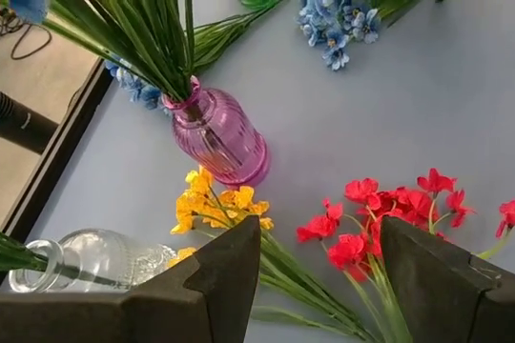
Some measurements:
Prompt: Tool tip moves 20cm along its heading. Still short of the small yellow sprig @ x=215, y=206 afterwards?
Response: No

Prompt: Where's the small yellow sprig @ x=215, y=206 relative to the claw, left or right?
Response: Left

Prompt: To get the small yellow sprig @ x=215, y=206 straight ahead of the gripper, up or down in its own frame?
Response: Down

